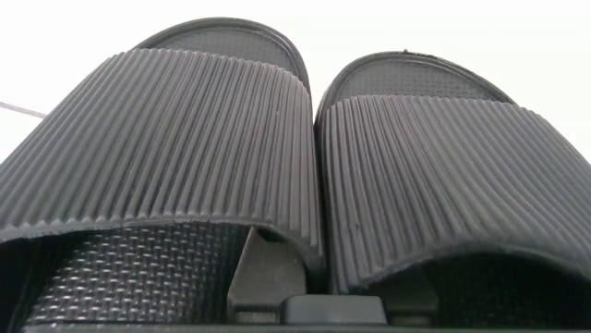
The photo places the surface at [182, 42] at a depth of 12.2 cm.
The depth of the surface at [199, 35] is 12.6 cm.
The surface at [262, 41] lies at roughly 13.3 cm from the camera.
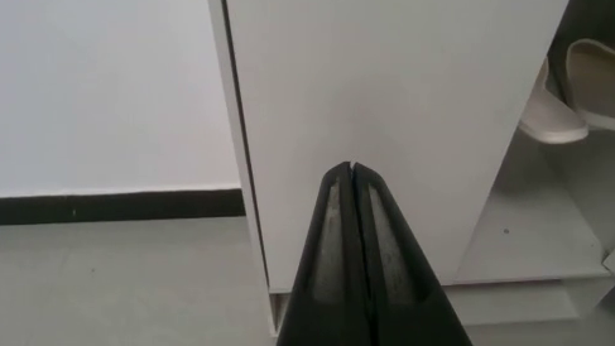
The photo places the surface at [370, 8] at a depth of 32.5 cm.
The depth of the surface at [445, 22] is 33.5 cm.
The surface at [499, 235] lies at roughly 68.3 cm from the camera.
